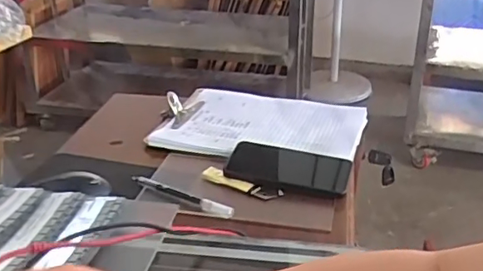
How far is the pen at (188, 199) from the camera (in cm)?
67.8
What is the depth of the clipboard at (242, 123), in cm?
87.0
